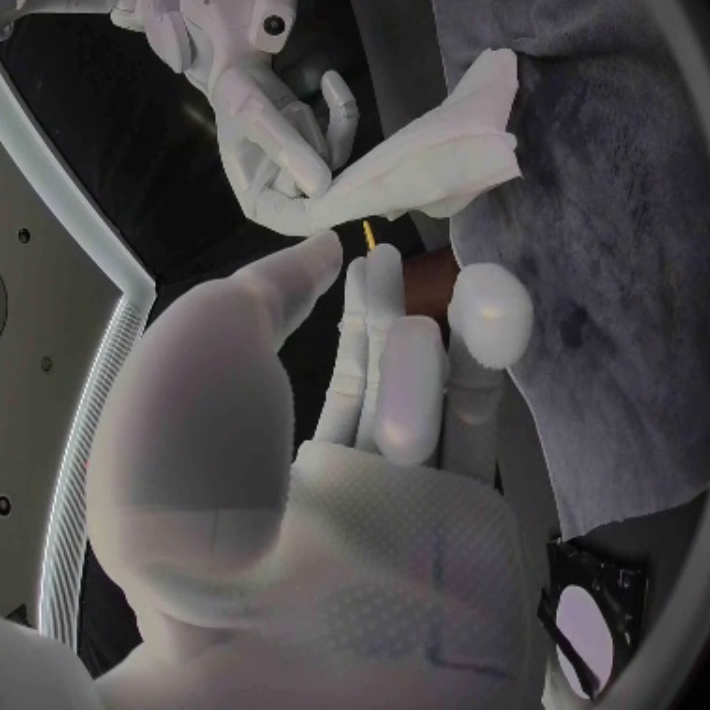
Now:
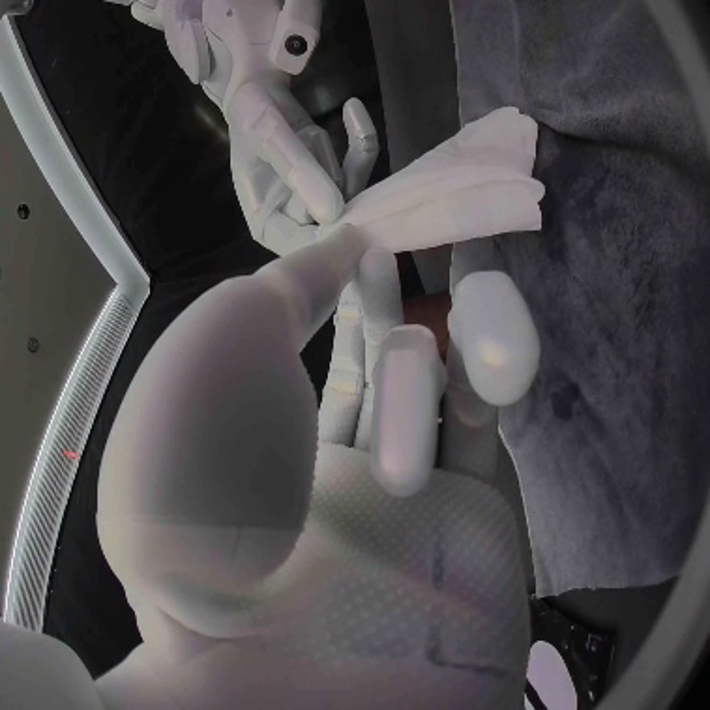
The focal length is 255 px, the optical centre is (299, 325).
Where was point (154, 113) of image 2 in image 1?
[143, 118]
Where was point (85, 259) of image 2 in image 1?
[89, 273]
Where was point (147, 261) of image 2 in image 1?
[150, 265]
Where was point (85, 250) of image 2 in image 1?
[88, 263]
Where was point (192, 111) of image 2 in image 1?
[180, 109]
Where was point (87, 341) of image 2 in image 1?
[98, 353]
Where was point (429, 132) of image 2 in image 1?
[417, 89]
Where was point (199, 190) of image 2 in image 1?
[195, 186]
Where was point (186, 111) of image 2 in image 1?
[174, 110]
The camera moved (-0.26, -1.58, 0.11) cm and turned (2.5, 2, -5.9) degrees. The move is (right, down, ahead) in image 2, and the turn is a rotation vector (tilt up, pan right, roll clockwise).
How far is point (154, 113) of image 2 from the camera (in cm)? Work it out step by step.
In image 1: (143, 118)
Lens distortion: too large to triangulate
Depth by eye ≈ 88.2 cm
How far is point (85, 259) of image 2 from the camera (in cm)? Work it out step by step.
In image 1: (89, 273)
Lens distortion: too large to triangulate
Depth by eye ≈ 115.7 cm
